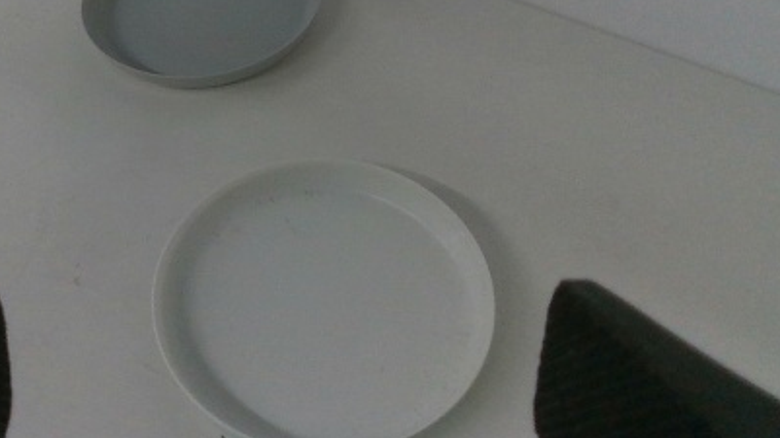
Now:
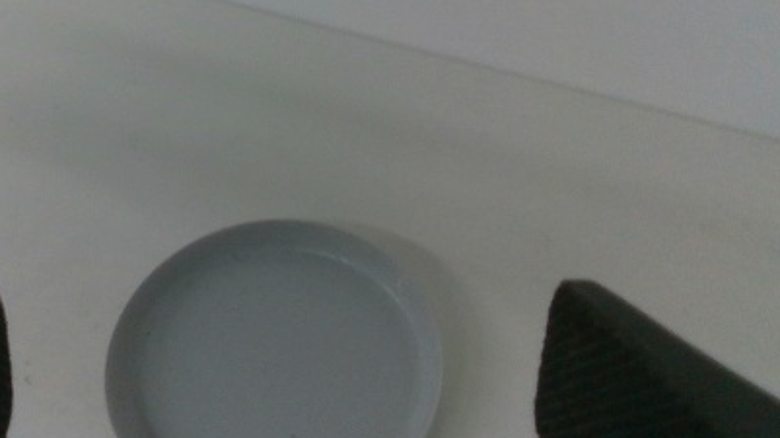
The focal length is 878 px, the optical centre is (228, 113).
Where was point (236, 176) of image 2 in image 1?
[297, 109]
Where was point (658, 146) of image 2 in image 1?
[738, 128]
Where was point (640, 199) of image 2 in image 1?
[713, 179]
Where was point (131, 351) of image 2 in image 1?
[179, 269]
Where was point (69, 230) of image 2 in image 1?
[126, 145]
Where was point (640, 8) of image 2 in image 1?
out of view
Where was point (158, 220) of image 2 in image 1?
[215, 145]
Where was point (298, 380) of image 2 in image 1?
[342, 318]
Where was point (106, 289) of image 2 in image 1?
[158, 206]
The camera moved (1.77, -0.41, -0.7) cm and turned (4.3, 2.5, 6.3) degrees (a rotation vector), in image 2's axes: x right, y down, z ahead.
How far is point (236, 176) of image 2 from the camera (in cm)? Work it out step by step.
In image 1: (297, 109)
Lens distortion: small
Without the rotation = (297, 109) rotated by (-4.3, -2.5, -6.3) degrees = (261, 169)
Parallax in x = 261 - 236 = 25 px
Pixels from centre = 261 - 228 = 33 px
Depth = (focal length · move right - pixels from centre · move ahead) / parallax = (878 · 1.77 - 33 · (-0.7)) / 25 = (1554.06 - (-23.1)) / 25 = 1577.16 / 25 = 63.1 cm
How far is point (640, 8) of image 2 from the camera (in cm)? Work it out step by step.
In image 1: out of view, so can't triangulate
Estimated depth ≈ 56.3 cm
